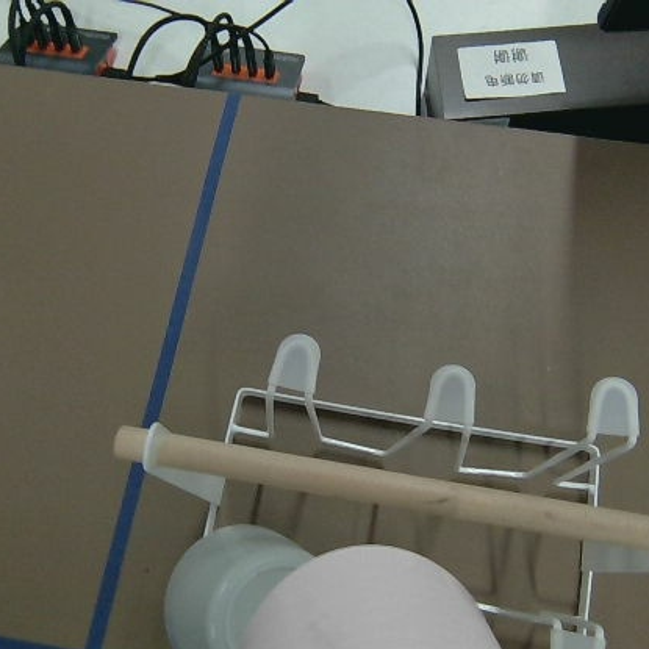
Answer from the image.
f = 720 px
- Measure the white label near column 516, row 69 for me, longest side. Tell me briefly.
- It's about 0.079 m long.
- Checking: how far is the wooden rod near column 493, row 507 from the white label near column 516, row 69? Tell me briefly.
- I'd say 0.427 m.
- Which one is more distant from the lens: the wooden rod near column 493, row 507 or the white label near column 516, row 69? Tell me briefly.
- The white label.
